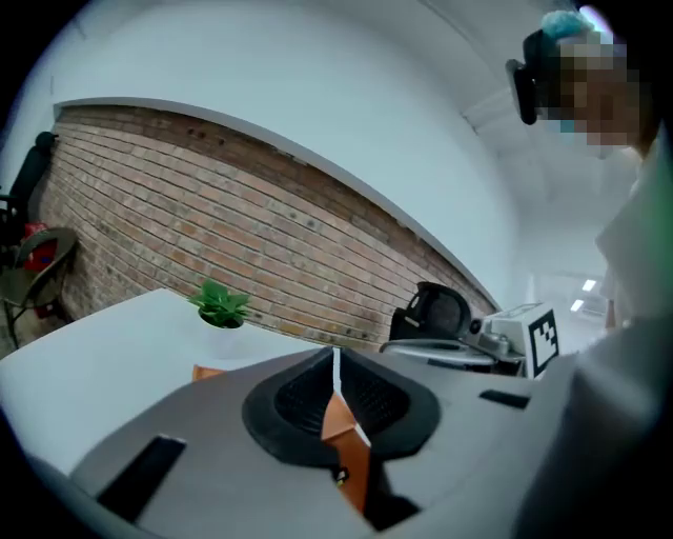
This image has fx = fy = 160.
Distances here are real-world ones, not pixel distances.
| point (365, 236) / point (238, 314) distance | 655 millimeters |
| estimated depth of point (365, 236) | 788 millimeters |
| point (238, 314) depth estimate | 311 millimeters |
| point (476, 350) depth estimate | 134 millimeters |
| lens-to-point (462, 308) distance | 441 millimeters |
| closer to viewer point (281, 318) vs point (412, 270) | point (281, 318) |
